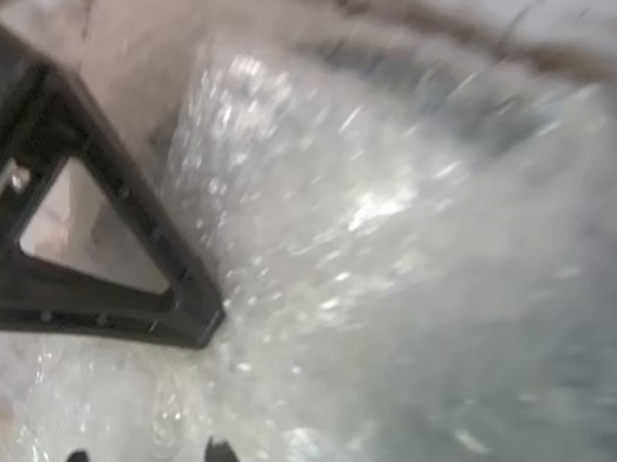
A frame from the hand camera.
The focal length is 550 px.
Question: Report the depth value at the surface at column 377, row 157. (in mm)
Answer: Approx. 154 millimeters

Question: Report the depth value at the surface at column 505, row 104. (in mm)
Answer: Approx. 152 millimeters

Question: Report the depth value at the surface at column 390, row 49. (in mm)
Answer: Approx. 170 millimeters

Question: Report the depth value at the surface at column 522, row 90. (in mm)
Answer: Approx. 152 millimeters

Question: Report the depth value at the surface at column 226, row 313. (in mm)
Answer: Approx. 165 millimeters

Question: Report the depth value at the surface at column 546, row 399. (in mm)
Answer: Approx. 145 millimeters

